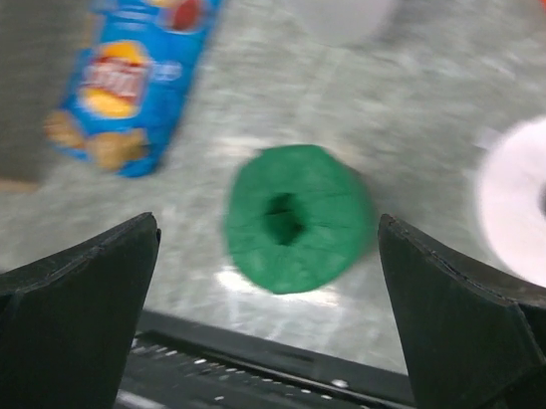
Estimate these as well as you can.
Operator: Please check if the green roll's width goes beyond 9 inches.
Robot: No
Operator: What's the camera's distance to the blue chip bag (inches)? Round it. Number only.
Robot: 18
